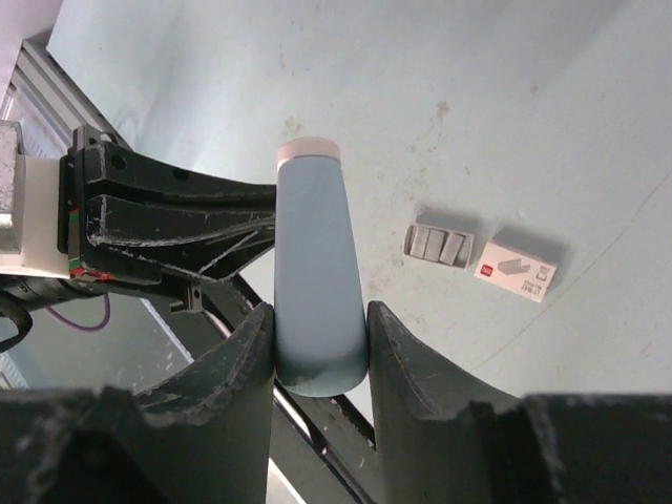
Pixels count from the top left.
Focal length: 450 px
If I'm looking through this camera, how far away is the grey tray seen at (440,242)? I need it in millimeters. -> 385 mm
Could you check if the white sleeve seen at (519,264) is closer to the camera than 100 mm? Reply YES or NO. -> NO
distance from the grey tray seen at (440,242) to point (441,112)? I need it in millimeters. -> 109 mm
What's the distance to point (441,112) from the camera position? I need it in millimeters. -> 382 mm
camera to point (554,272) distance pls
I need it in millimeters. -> 359 mm
